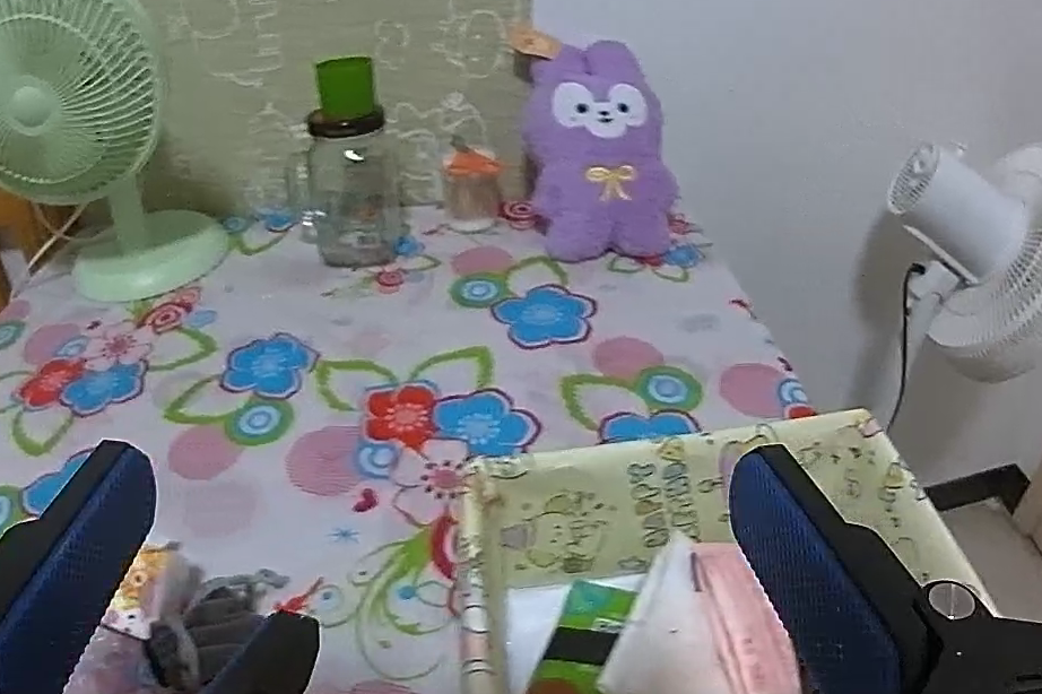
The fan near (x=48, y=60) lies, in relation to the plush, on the left side of it in the image.
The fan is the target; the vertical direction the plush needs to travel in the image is up.
